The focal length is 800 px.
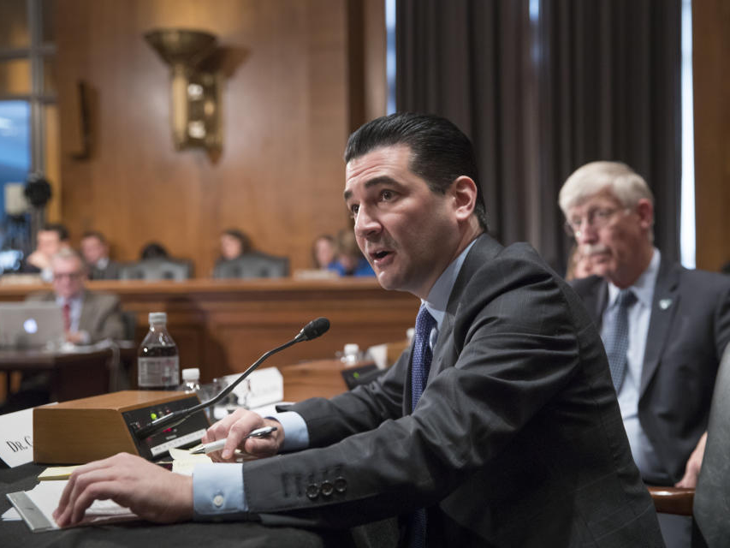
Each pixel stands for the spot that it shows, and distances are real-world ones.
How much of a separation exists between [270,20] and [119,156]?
89.8 inches

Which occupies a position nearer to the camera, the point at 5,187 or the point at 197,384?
the point at 197,384

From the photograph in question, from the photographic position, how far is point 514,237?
303 inches

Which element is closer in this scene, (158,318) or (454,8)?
(158,318)

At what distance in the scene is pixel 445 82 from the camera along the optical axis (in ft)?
25.8

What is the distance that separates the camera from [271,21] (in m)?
8.56

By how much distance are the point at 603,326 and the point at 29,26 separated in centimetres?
914

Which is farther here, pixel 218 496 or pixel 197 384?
pixel 197 384

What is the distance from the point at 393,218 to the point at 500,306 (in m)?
0.29

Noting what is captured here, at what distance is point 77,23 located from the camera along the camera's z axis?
9.24m

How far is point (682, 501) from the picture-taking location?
1738mm

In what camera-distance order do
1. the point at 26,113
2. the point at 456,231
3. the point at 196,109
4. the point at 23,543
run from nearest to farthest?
1. the point at 23,543
2. the point at 456,231
3. the point at 196,109
4. the point at 26,113

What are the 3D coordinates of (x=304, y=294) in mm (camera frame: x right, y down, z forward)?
(-384, 127, 5071)

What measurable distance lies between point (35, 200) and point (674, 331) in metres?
7.68

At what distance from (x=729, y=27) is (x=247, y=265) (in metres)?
5.07

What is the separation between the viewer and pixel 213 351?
5.22 meters

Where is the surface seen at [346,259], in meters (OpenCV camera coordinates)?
(-0.17, -0.13, 7.07)

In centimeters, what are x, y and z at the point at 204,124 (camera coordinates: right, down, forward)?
(-173, -161, 864)

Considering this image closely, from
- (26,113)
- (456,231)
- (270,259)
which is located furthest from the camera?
(26,113)

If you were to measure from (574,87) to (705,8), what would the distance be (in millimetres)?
1467

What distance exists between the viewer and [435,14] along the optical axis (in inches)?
309

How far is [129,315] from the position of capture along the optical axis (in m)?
5.47

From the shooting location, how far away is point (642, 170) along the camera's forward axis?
7.32m
